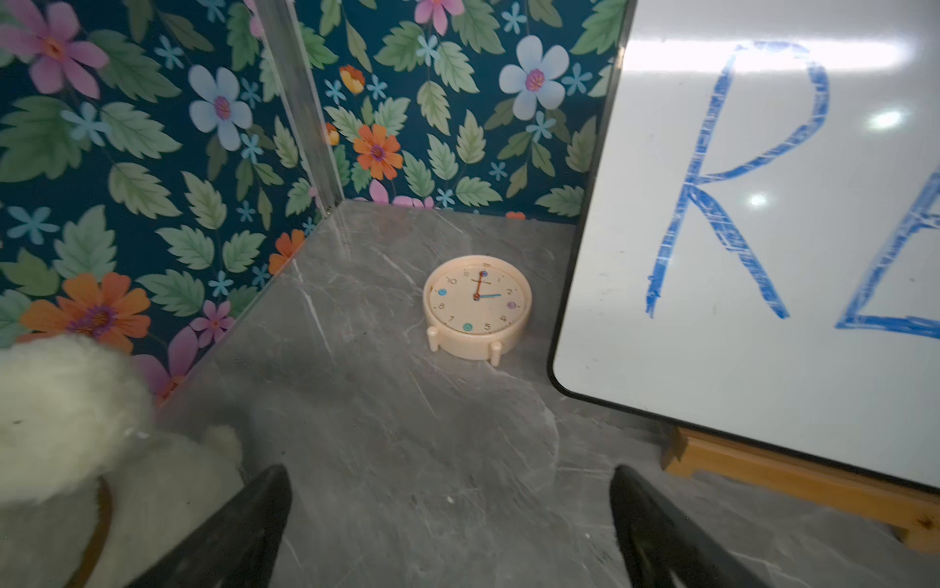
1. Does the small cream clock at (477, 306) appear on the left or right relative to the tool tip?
Right
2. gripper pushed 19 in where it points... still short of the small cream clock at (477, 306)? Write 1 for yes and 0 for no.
0
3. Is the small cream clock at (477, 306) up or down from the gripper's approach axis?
Down
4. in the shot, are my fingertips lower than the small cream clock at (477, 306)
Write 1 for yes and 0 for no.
1
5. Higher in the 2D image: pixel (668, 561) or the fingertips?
The fingertips
